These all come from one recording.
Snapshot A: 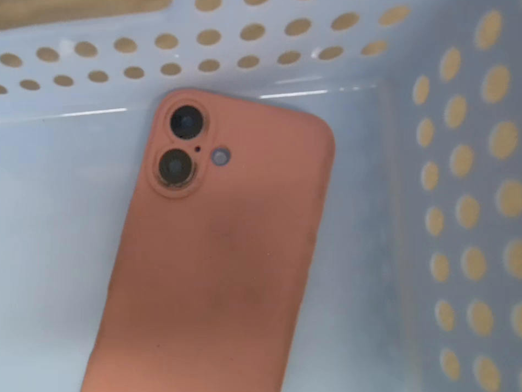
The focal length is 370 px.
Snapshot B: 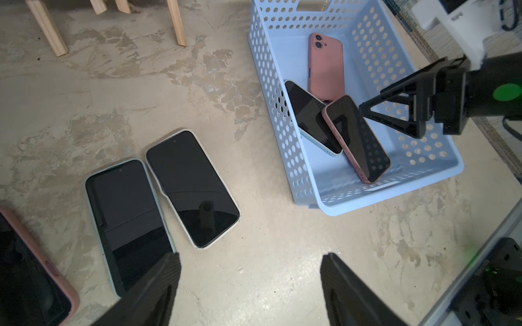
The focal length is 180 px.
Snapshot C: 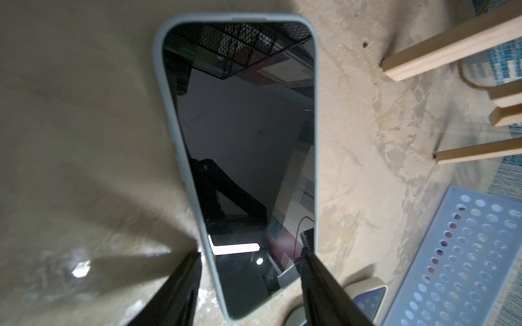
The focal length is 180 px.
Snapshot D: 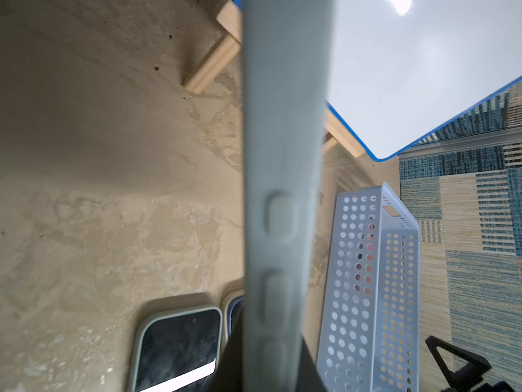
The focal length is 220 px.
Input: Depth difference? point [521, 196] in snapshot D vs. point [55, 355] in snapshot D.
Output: About 399 millimeters
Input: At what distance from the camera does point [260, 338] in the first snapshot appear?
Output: About 144 millimeters
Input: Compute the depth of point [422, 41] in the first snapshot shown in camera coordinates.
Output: About 160 millimeters
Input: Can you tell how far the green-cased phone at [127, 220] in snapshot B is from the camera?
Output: About 221 millimeters
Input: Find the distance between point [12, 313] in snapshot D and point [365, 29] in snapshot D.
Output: About 292 millimeters
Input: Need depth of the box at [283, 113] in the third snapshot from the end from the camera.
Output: About 262 millimeters
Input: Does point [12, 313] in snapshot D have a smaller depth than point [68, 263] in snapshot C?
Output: No
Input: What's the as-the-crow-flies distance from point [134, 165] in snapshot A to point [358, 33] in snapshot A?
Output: About 96 millimeters
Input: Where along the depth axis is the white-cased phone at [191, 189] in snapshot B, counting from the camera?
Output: About 247 millimeters
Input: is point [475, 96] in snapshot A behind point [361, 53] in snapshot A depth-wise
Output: No
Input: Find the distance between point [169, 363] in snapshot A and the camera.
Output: About 136 millimeters
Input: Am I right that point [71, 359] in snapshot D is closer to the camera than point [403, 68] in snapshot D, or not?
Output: Yes
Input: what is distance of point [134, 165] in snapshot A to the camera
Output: About 162 millimeters
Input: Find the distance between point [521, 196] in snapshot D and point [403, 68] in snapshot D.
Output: About 652 millimeters
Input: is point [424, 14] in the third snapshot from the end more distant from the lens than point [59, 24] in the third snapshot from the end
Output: No
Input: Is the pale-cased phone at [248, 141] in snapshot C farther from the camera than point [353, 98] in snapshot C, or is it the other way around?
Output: Point [353, 98] in snapshot C
